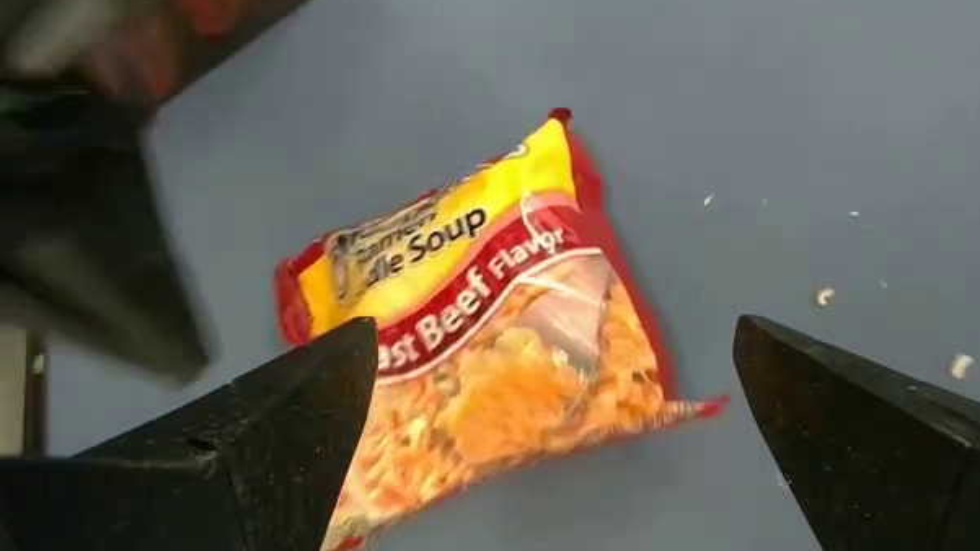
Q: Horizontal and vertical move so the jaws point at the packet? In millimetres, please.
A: 19 millimetres left / 23 millimetres down.
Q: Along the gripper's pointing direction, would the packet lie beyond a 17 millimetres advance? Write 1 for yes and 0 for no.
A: 1
